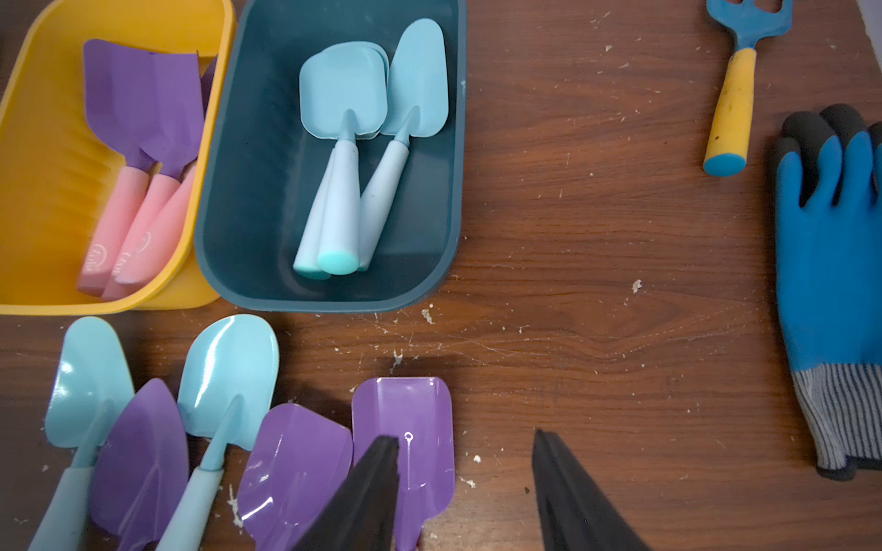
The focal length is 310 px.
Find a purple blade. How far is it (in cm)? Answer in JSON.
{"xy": [399, 406], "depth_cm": 21.2}
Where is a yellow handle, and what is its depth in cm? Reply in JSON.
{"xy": [730, 131], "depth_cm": 24.1}
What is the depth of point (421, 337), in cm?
24.1
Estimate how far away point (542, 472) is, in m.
0.081
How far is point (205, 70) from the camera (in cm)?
28.0
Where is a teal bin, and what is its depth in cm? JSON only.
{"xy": [268, 161], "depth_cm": 24.3}
